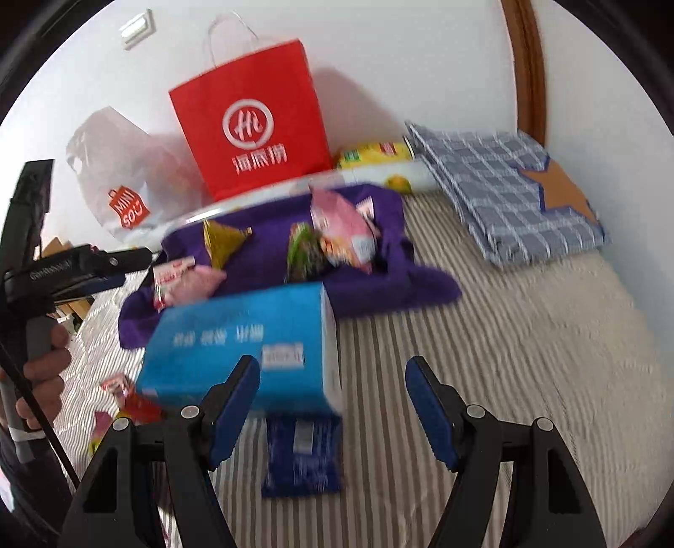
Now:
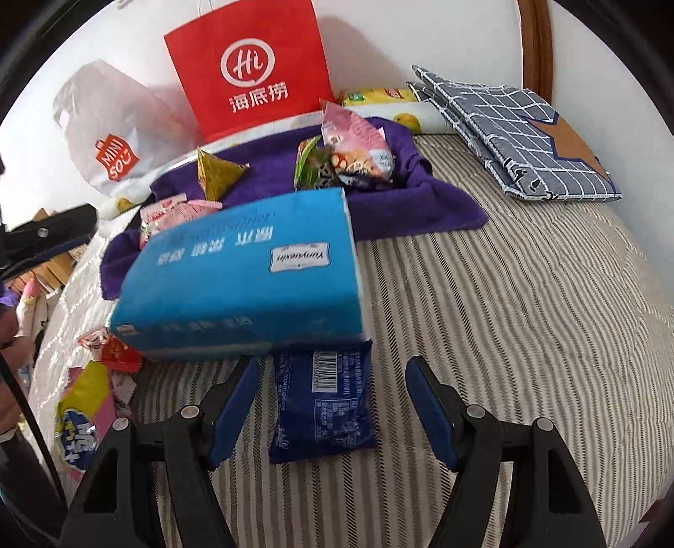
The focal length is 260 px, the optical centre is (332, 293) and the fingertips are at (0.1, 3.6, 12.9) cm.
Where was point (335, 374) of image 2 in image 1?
[311, 439]
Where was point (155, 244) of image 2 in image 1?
[170, 321]
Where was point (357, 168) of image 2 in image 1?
[340, 256]
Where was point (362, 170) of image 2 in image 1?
[344, 257]
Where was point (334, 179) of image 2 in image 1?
[322, 260]
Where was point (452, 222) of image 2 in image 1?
[427, 300]
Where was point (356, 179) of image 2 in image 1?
[340, 264]
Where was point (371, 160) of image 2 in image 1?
[352, 249]
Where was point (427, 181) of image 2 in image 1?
[403, 268]
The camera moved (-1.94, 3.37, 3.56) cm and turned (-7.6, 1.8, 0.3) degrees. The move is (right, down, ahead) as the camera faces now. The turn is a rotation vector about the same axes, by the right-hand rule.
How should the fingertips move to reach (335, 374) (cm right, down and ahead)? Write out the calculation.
Match in image 1: (311, 439)
Lens distortion: too large to triangulate
Estimated depth ≈ 12.3 cm
Right of the camera ≈ 0.1 cm
Down from the camera ≈ 4.0 cm
From the fingertips = (right, down, depth) - fingertips = (0.1, 4.0, 12.3) - (0.1, 3.6, 12.9) = (0.0, 0.4, -0.6) cm
Between the fingers? yes
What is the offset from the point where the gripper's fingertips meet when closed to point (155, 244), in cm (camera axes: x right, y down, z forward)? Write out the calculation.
Match in image 1: (170, 321)
Lens distortion: too large to triangulate
Estimated depth ≈ 14.7 cm
Right of the camera ≈ -12.2 cm
Down from the camera ≈ -3.4 cm
From the fingertips = (right, down, depth) - fingertips = (-12.2, -3.4, 14.7) - (0.1, 3.6, 12.9) = (-12.3, -7.0, 1.8) cm
Between the fingers? no
